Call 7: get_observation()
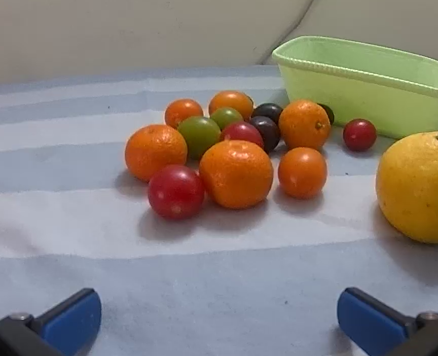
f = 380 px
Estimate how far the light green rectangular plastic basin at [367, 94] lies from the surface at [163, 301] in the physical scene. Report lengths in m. 0.223
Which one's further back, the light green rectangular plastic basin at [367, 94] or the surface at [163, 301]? light green rectangular plastic basin at [367, 94]
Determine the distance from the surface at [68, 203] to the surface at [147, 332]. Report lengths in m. 0.105
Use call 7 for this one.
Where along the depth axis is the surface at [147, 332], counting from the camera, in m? 0.143
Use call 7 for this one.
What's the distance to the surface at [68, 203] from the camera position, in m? 0.215
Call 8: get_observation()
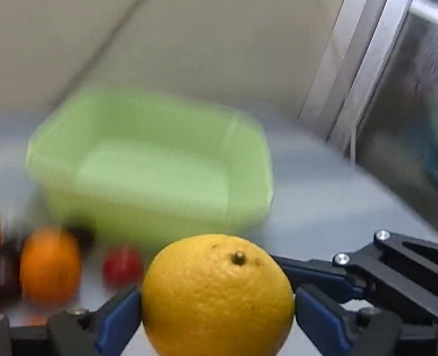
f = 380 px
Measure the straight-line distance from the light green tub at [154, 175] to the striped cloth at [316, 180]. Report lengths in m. 0.185
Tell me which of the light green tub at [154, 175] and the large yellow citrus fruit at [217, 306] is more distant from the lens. light green tub
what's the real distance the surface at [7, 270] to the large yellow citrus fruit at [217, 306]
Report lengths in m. 0.139
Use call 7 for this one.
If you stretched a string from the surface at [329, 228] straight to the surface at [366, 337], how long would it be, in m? 0.092
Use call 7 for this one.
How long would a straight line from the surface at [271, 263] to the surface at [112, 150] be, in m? 0.152
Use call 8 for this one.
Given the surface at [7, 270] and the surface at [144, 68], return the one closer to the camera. surface at [7, 270]
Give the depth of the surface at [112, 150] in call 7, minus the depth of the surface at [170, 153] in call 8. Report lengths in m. -0.107
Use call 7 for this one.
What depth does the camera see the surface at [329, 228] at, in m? 0.200
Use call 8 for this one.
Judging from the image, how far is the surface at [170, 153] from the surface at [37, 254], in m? 0.208
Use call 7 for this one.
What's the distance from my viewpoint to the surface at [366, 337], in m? 0.113
